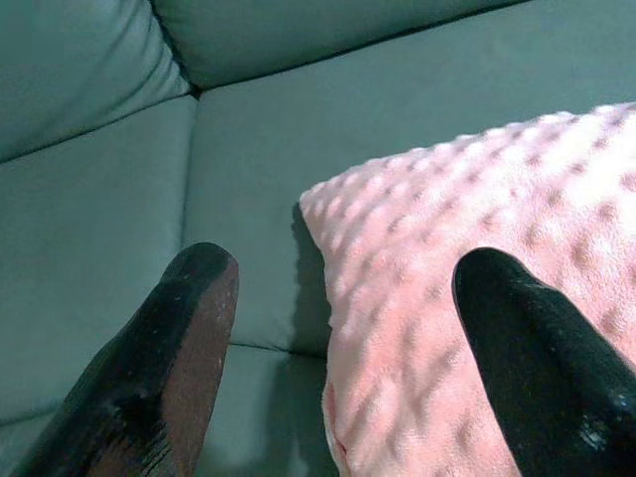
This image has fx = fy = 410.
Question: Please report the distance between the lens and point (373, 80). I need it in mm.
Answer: That's 364 mm.

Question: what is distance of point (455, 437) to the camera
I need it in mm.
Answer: Roughly 134 mm.

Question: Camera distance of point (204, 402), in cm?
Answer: Depth: 7.9 cm.

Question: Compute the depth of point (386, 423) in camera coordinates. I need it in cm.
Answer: Maybe 15.2 cm.

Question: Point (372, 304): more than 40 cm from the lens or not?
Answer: No.

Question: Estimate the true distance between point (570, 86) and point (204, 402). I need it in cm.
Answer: My estimate is 33.8 cm.

